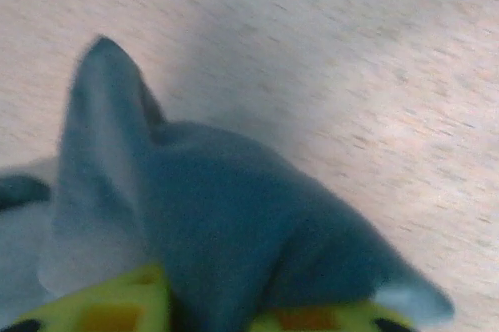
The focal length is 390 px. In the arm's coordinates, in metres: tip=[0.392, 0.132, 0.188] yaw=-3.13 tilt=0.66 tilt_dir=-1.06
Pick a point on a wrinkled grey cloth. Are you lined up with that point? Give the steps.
Wrinkled grey cloth: at (249, 238)
Where the gripper would land if lowered vertically: (204, 278)
Error right in the picture ≈ 0.014 m
Error up in the picture ≈ 0.013 m
Picture right, in the arm's axes = (cos(yaw), sin(yaw)) = (cos(-3.13), sin(-3.13)) = (-1.000, -0.012)
Picture up, in the arm's axes = (-sin(yaw), cos(yaw)) = (0.012, -1.000)
Move = error right · picture right + error up · picture up = 0.014 · (-1.000, -0.012) + 0.013 · (0.012, -1.000) = (-0.014, -0.013) m
New position = tip + move = (0.392, 0.132) + (-0.014, -0.013) = (0.378, 0.119) m
Length of the move = √((-0.014)² + (-0.013)²) = 0.019 m
Lined up (within 0.02 m)? 0.019 < 0.02, so yes
